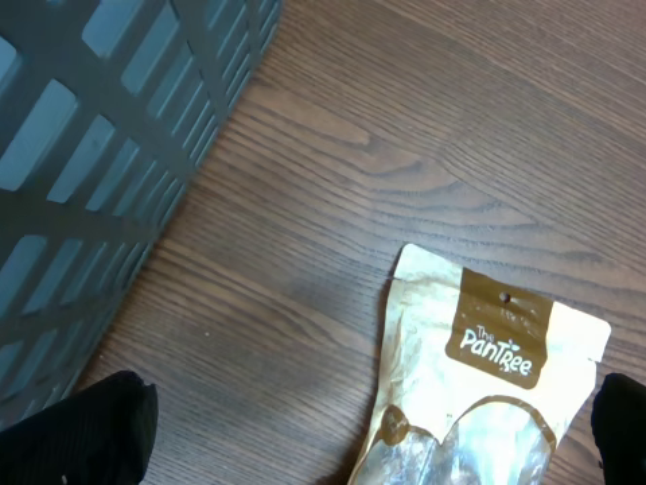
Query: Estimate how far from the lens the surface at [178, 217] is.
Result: Its depth is about 28.9 centimeters.
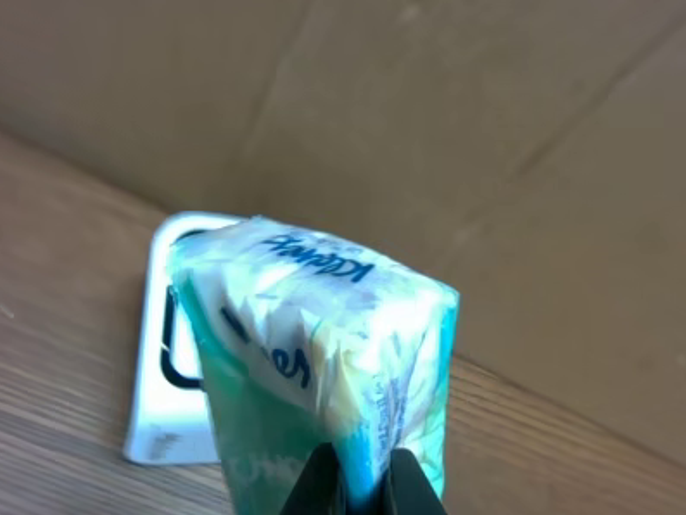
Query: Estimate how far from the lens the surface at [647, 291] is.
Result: Its depth is about 34.6 centimeters.
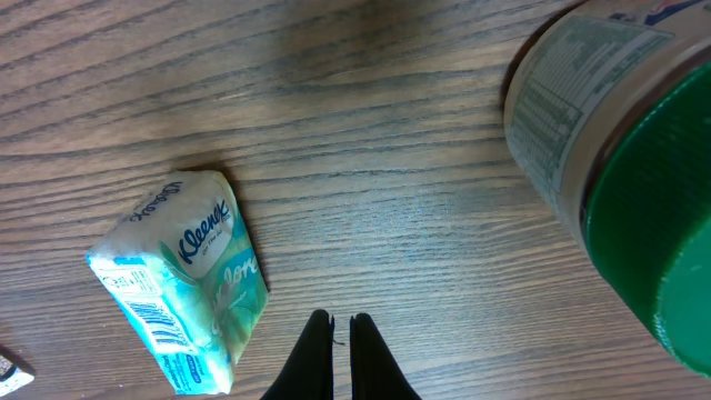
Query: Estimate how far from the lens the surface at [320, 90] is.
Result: Its depth is about 12.6 centimeters.
